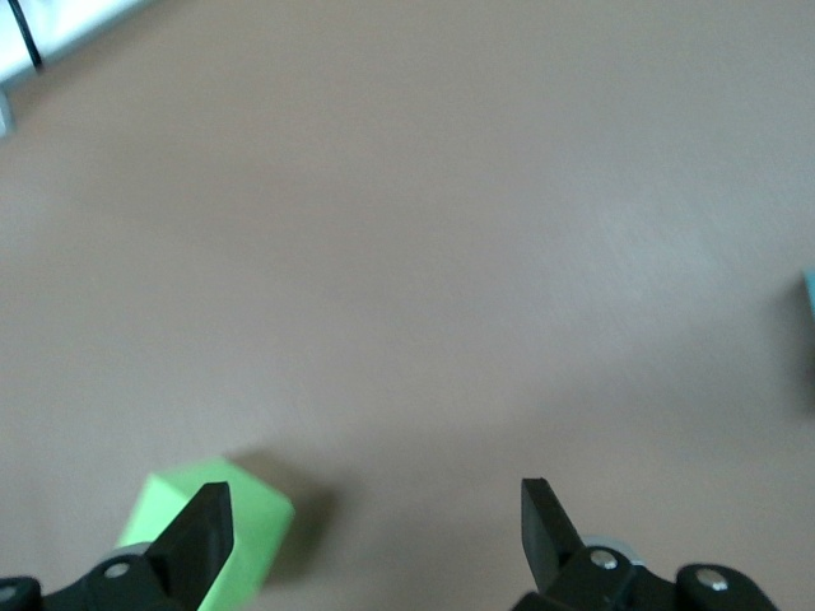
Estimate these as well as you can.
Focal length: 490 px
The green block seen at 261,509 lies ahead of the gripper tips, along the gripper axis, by 11.0 cm.
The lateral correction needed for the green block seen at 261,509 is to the left.
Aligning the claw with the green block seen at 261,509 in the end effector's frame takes 7.3 cm to the left and 6.9 cm down.
